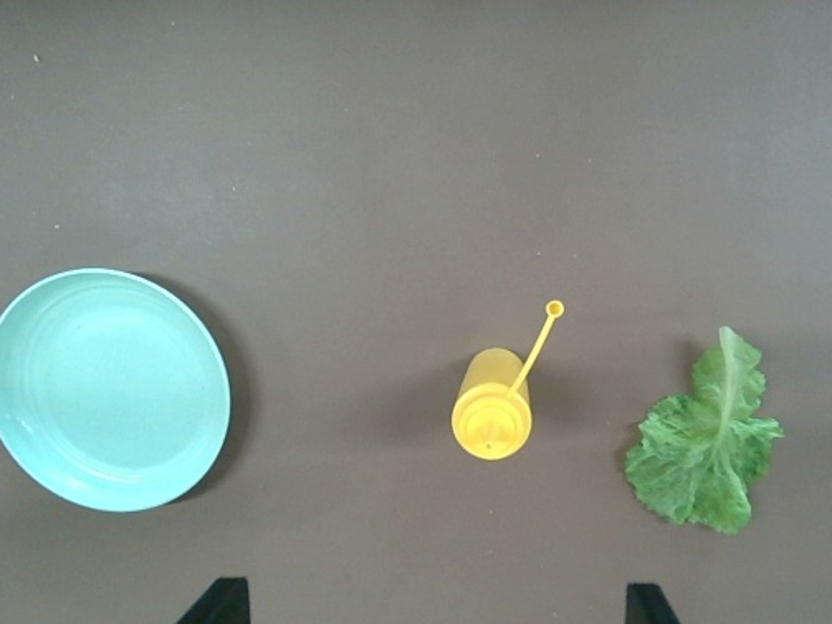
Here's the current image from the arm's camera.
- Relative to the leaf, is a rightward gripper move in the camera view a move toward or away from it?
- Toward
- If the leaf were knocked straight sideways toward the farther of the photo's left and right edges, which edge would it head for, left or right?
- Left
